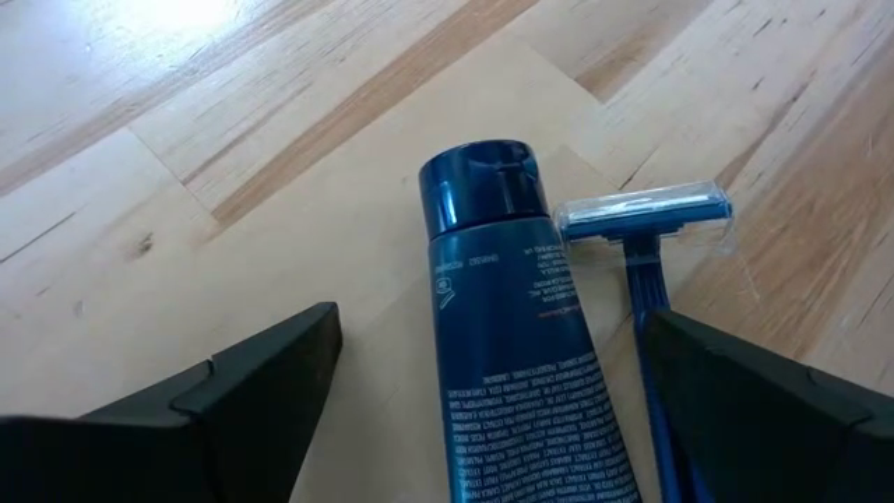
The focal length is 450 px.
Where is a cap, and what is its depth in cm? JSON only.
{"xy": [479, 179], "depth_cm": 9.1}
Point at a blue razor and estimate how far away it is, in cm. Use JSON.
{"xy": [629, 218], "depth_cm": 10.8}
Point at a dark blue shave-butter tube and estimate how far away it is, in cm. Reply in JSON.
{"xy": [532, 433], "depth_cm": 8.5}
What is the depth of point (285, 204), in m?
0.11
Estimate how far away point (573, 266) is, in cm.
11.8
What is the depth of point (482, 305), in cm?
8.7
